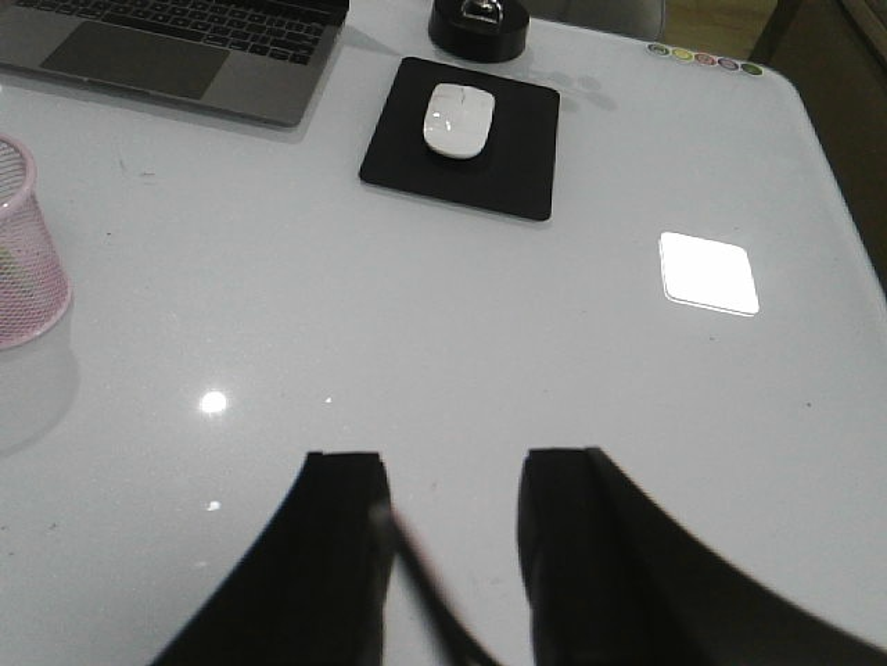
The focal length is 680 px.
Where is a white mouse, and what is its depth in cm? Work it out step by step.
Pixel: (460, 110)
Edge pixels: (425, 113), (488, 129)
Span in the image = √((488 − 425)² + (129 − 113)²) = 65 px
Physical span ≈ 5.8 cm
Distance = focal length × physical span / span in the image = 680 × 5.8 / 65 = 60.7 cm
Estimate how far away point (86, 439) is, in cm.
38.6
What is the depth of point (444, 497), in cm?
39.8
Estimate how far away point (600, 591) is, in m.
0.080
